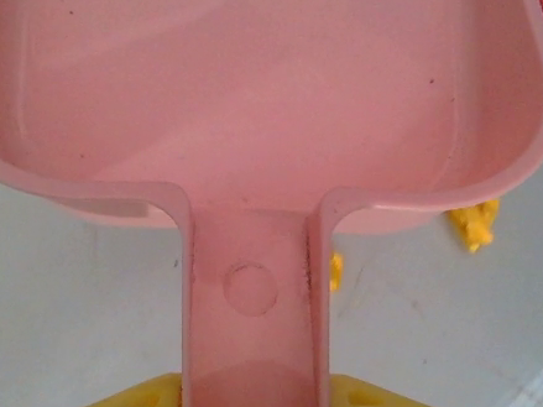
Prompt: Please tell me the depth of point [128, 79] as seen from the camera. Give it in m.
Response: roughly 0.137 metres

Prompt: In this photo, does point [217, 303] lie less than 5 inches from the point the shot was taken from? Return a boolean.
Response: true

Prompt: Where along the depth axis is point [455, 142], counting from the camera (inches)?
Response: roughly 5.4 inches

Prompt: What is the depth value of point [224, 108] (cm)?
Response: roughly 13.6 centimetres

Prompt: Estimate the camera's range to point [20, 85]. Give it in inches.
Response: roughly 5.3 inches

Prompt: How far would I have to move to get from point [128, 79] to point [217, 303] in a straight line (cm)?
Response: roughly 8.2 centimetres

